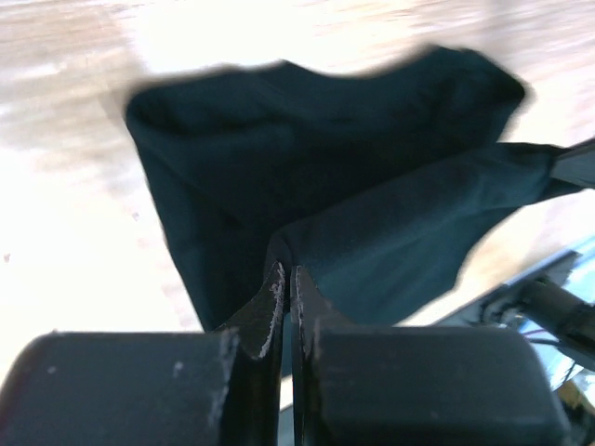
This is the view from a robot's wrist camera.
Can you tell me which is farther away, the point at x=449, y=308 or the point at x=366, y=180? the point at x=449, y=308
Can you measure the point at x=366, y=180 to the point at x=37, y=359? 0.237 m
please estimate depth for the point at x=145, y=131 0.187 m
